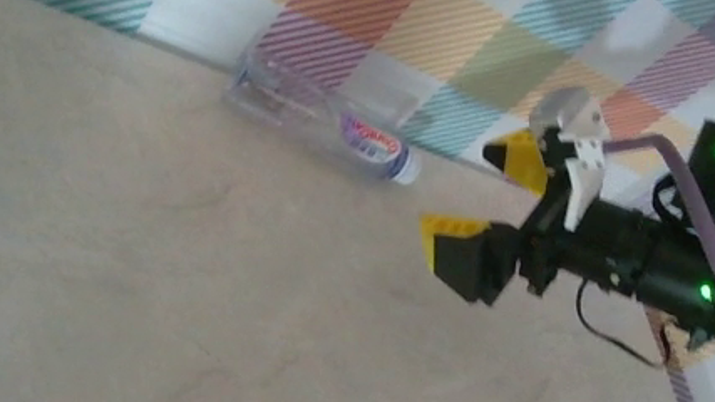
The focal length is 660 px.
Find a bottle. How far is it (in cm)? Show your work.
Location: (334, 123)
Edge pixels: (236, 72), (417, 167)
Apparent size = sqrt((417 - 236)^2 + (167 - 72)^2) = 204 px
Real size: about 17.5 cm
Distance from the camera = focal length * real size / apparent size = 660 * 17.5 / 204 = 56.6 cm
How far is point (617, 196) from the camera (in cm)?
87.9
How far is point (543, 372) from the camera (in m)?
0.639
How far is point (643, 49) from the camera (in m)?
0.642
